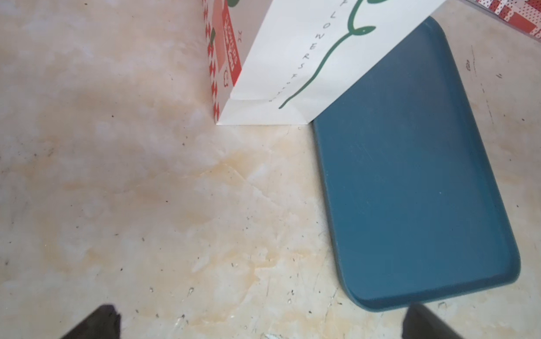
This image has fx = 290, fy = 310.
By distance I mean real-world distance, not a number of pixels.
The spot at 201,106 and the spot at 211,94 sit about 0.7 inches from each other.
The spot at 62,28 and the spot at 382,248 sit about 15.1 inches from each other.
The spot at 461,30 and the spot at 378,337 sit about 19.7 inches from each other.
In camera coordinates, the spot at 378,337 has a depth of 11.8 inches.
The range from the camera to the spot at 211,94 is 12.0 inches.
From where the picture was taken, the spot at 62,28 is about 10.5 inches away.
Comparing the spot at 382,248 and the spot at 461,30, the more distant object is the spot at 461,30.
